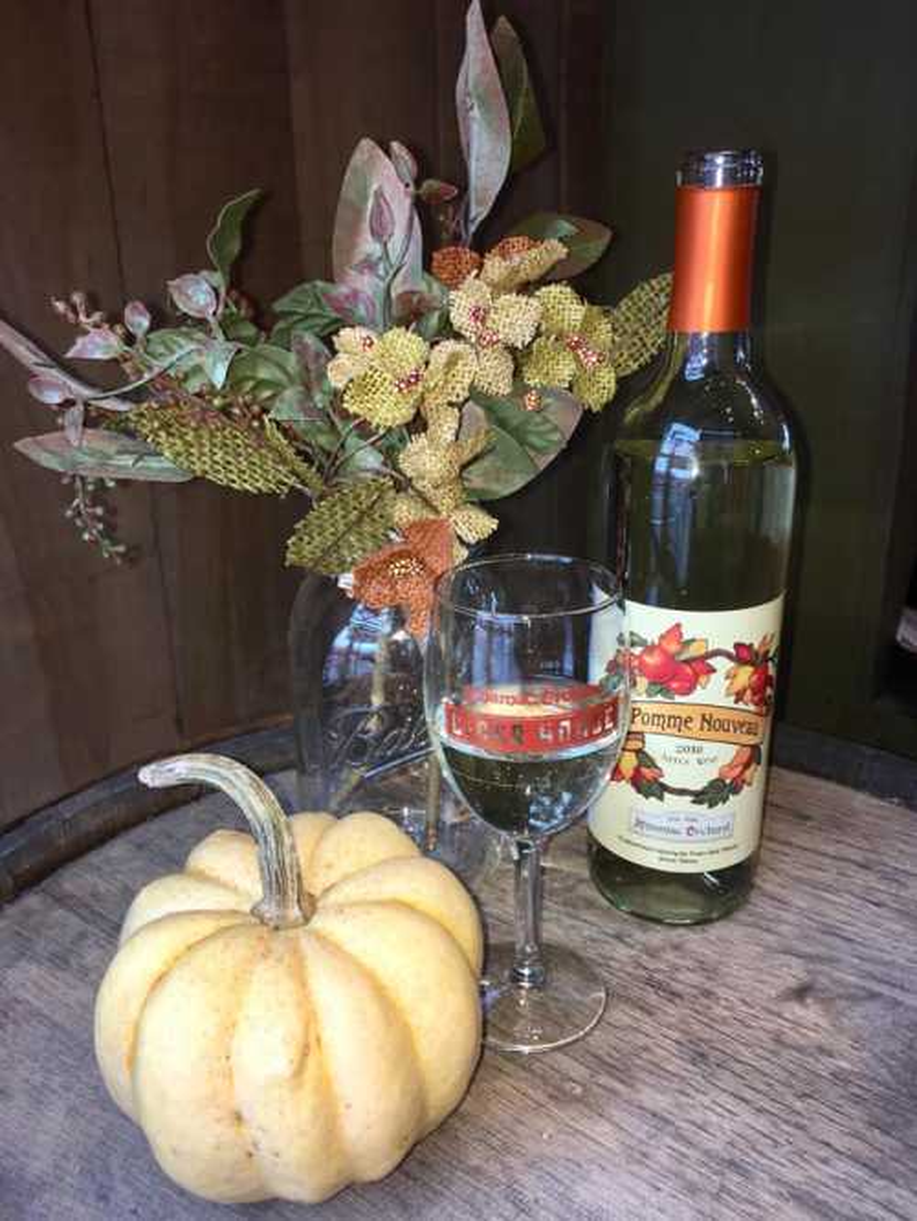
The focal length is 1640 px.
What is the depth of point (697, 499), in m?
0.627
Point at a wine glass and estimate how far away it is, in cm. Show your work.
Location: (530, 750)
Endpoints: (523, 556), (538, 1047)
Span in pixels = sqrt((538 - 523)^2 + (1047 - 556)^2) = 491 px
Physical span: about 17.1 cm
Depth = focal length * physical span / span in pixels = 1640 * 17.1 / 491 = 57.1 cm
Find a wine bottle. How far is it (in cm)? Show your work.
Location: (699, 574)
Endpoints: (677, 921), (727, 151)
Span in pixels = sqrt((727 - 677)^2 + (921 - 151)^2) = 772 px
Physical span: about 28.9 cm
Depth = focal length * physical span / span in pixels = 1640 * 28.9 / 772 = 61.4 cm
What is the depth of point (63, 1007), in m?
0.591
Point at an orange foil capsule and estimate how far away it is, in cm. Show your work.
Location: (712, 257)
Endpoints: (707, 330), (719, 187)
Span in pixels = sqrt((719 - 707)^2 + (330 - 187)^2) = 144 px
Physical span: about 4.9 cm
Depth = focal length * physical span / span in pixels = 1640 * 4.9 / 144 = 55.8 cm
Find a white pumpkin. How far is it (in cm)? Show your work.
Location: (290, 1001)
Endpoints: (243, 1199), (334, 818)
Span in pixels = sqrt((334 - 243)^2 + (1199 - 818)^2) = 392 px
Physical span: about 12.2 cm
Depth = focal length * physical span / span in pixels = 1640 * 12.2 / 392 = 51.0 cm
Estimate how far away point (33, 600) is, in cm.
82.0
